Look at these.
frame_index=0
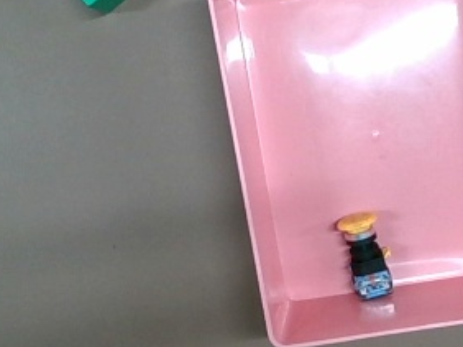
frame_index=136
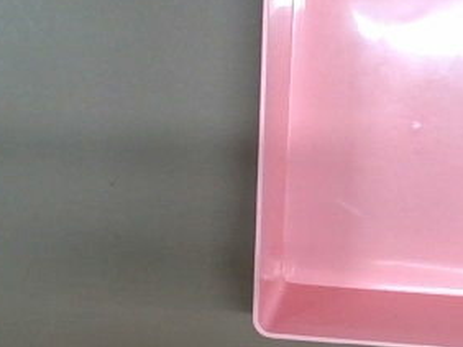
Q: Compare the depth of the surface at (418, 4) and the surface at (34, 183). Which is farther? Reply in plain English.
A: The surface at (34, 183), it's more distant.
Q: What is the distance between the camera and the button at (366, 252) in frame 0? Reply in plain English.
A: Around 58.8cm.
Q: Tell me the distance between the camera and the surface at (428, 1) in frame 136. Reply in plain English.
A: The depth is 51.7cm.
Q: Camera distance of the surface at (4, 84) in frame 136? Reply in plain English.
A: It's about 60.8cm away.
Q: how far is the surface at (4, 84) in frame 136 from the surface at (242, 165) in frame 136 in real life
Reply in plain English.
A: They're about 23.0cm apart.
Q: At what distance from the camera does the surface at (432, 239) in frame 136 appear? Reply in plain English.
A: 55.2cm from the camera.
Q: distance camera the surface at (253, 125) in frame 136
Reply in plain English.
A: 56.8cm, roughly.
